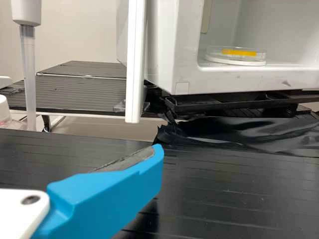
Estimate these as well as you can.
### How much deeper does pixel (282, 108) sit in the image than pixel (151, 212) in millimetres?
Roughly 229mm.

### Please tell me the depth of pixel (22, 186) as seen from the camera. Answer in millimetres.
Roughly 183mm.

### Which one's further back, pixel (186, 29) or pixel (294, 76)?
Pixel (294, 76).

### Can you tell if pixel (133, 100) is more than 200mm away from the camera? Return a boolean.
True

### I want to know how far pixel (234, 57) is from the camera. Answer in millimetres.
Roughly 336mm.

